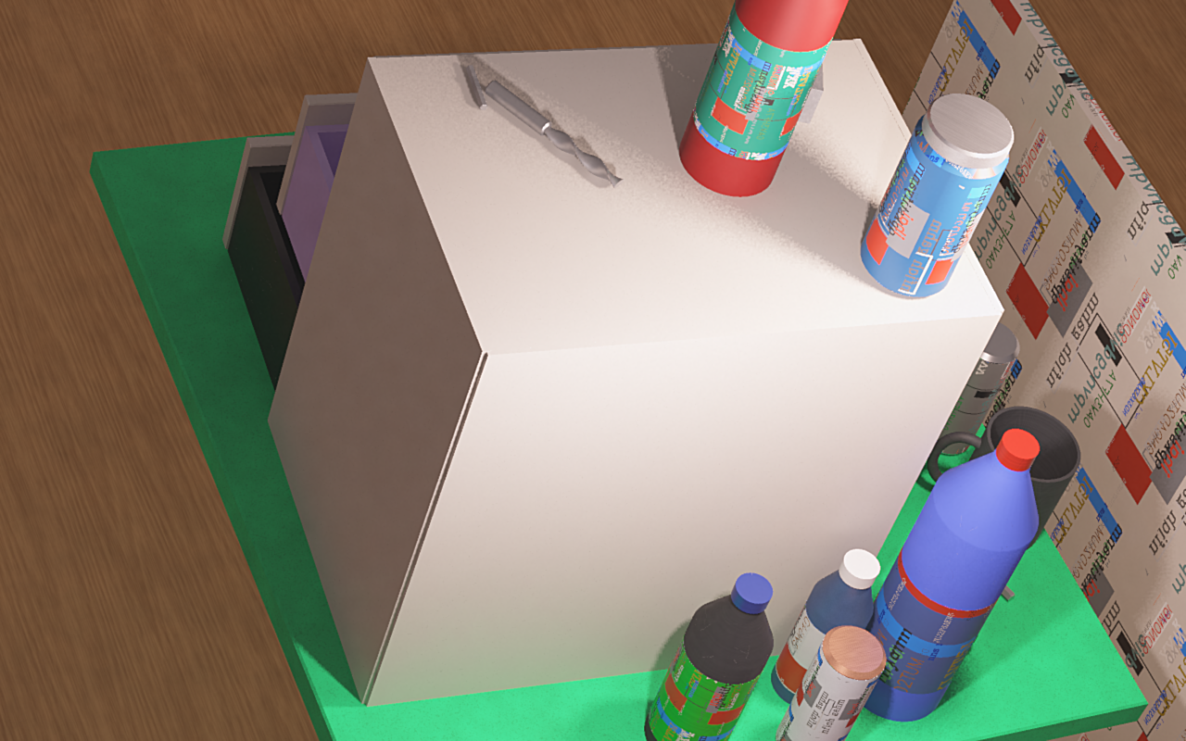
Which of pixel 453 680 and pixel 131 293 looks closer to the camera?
pixel 453 680

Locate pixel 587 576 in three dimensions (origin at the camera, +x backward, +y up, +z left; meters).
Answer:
(-2.421, -0.161, 0.004)

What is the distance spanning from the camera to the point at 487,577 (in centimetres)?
237.7

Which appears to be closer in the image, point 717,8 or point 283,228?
point 283,228

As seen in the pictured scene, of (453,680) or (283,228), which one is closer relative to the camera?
(453,680)

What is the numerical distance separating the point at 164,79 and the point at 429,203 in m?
1.942

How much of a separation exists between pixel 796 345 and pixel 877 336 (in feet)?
0.221

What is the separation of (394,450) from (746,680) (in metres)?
0.334

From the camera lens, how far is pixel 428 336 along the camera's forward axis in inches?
89.01

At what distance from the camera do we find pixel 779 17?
87.03 inches

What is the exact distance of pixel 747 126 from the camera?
89.97 inches

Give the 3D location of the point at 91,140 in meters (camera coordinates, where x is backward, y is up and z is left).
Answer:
(-4.008, 0.298, 0.648)

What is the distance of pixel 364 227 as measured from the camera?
2.371 metres

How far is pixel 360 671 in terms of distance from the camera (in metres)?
2.460

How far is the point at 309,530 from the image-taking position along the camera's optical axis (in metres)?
2.555

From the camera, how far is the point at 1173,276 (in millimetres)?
2867

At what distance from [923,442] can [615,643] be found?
0.303 meters

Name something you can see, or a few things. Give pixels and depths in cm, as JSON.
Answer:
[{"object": "jar", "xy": [937, 194], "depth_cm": 223.2}]
